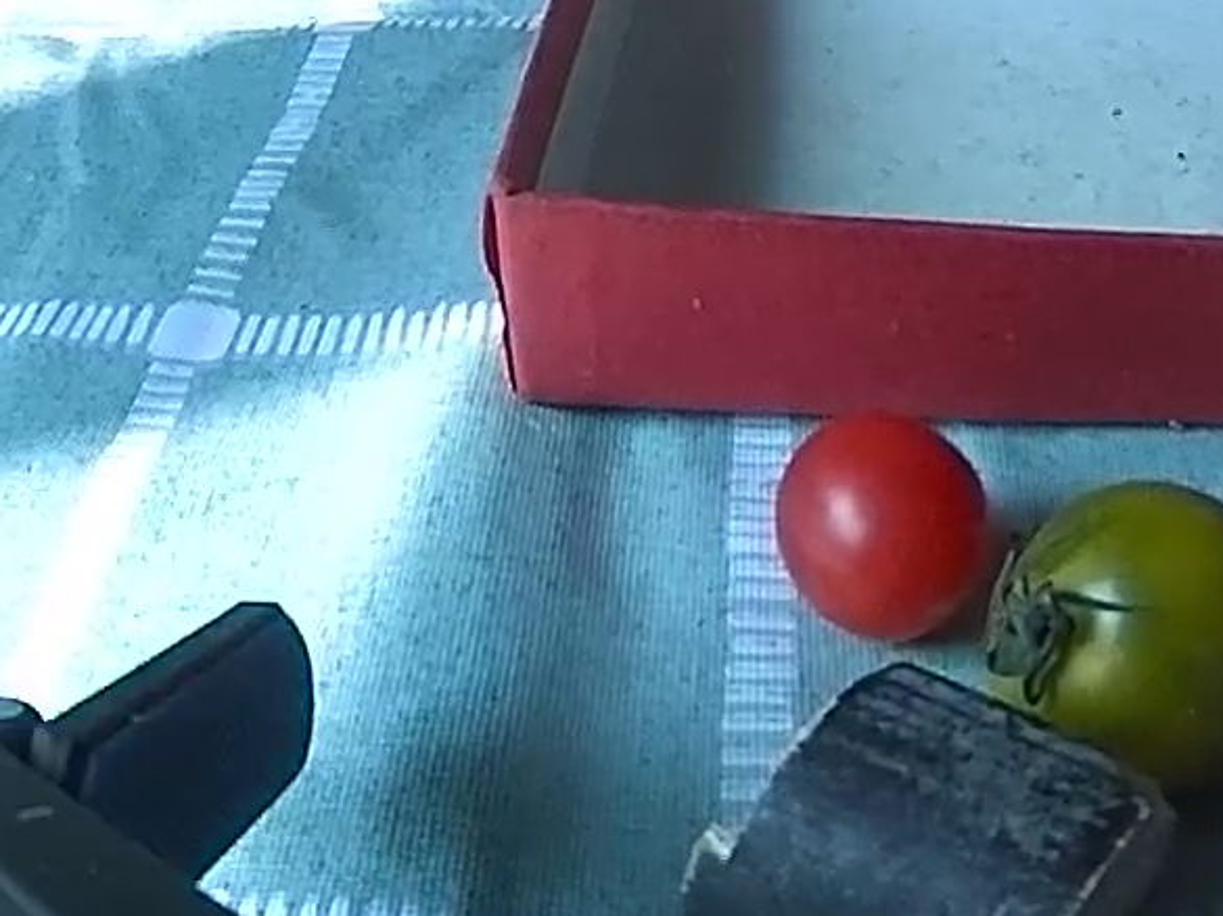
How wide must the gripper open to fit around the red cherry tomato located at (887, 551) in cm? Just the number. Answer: 2.7
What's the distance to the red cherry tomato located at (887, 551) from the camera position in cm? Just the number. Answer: 17.5
